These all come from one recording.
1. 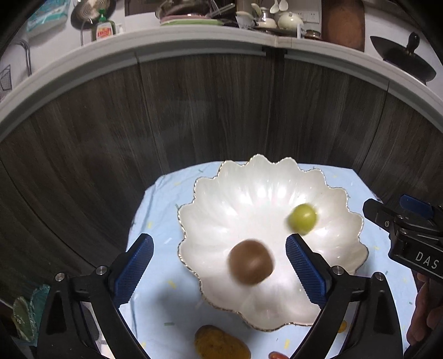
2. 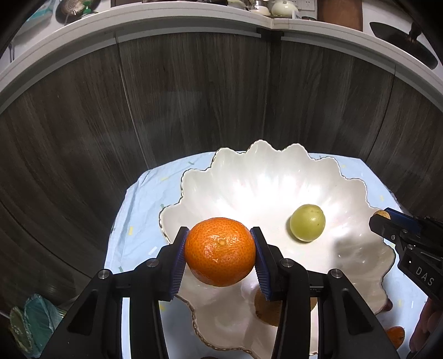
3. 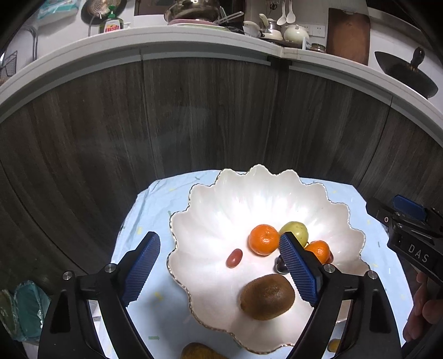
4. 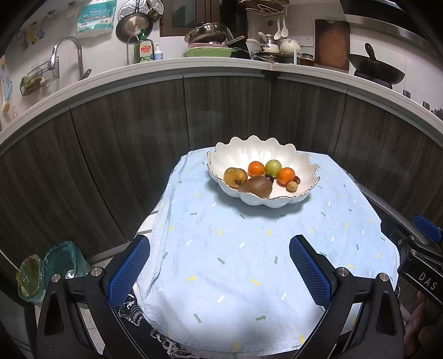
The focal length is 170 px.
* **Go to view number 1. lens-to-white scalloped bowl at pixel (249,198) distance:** 30.7 centimeters
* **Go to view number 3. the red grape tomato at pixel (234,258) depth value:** 21.5 centimeters
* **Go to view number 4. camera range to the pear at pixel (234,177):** 37.6 centimeters
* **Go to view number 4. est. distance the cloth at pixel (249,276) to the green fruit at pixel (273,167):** 28.0 centimeters
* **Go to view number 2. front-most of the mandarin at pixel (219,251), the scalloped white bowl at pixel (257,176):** the mandarin
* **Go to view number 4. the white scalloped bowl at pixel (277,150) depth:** 49.4 centimeters
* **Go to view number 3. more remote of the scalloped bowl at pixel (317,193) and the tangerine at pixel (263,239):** the scalloped bowl
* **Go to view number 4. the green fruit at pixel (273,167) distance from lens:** 42.1 centimeters
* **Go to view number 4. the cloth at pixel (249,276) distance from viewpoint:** 24.1 centimeters
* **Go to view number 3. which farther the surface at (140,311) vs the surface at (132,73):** the surface at (132,73)
